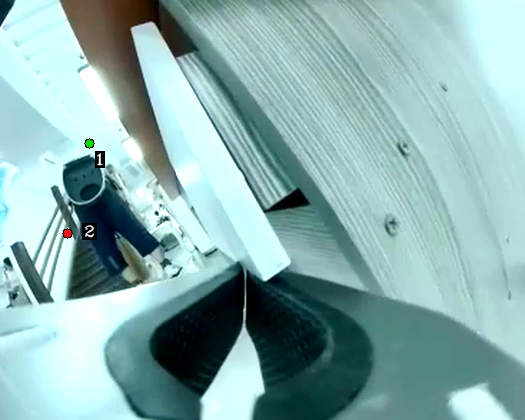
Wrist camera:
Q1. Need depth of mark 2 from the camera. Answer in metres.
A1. It's about 3.23 m away.

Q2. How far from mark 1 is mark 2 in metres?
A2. About 1.77 m.

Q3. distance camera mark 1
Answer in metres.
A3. Mark 1 sits about 3.09 m away.

